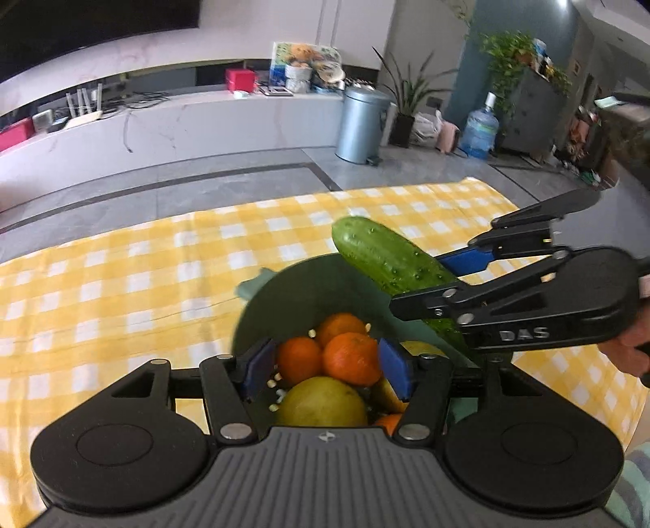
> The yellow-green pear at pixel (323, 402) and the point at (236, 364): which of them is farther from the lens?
The yellow-green pear at pixel (323, 402)
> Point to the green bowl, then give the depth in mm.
(284, 301), 230 mm
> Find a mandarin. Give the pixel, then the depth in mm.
(352, 358), 205 mm
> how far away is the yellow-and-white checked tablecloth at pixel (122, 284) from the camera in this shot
Approx. 283 mm
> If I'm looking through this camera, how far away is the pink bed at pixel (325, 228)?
Not in this picture
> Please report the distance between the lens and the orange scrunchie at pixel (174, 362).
Not in frame
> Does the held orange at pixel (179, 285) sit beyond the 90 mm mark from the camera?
Held orange not visible
